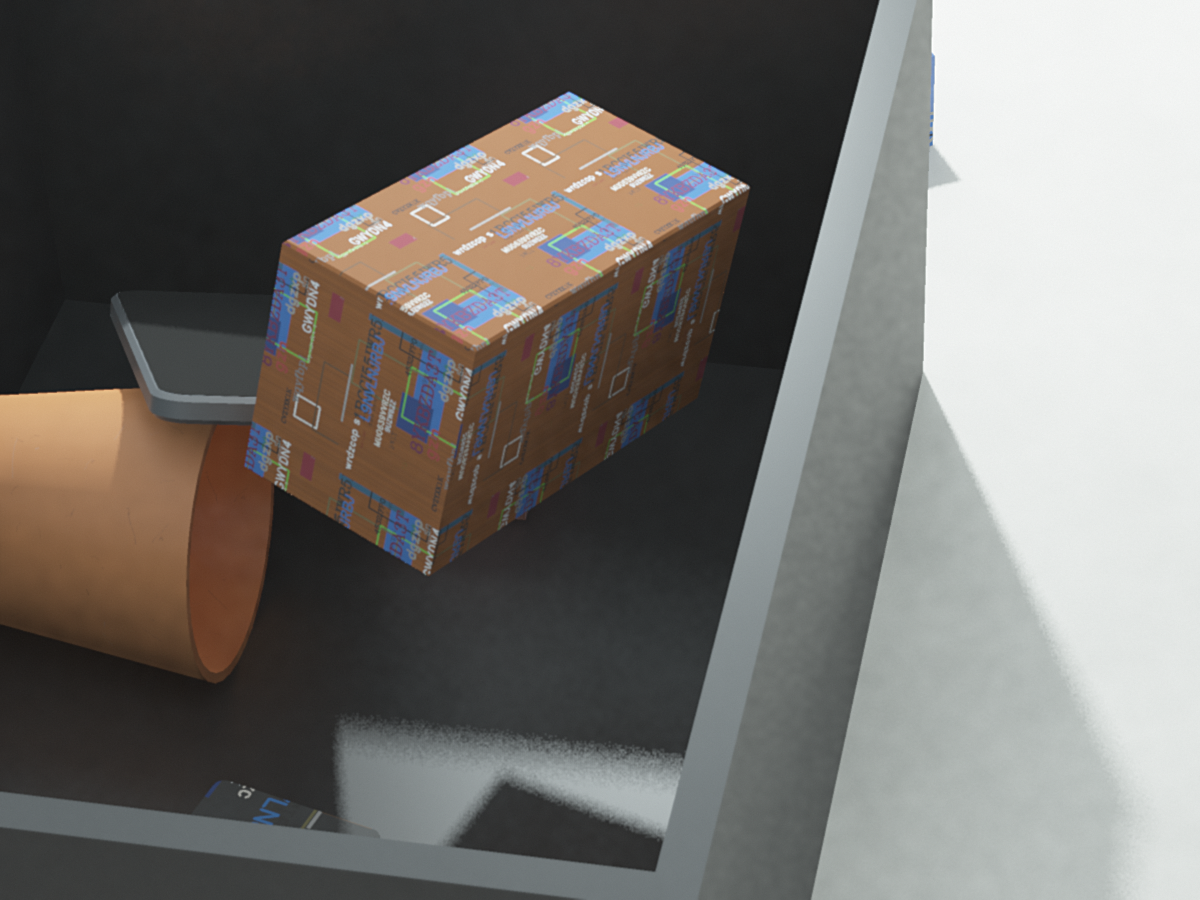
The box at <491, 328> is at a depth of 0.929 metres.
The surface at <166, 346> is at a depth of 1.072 metres.
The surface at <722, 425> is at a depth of 1.174 metres.
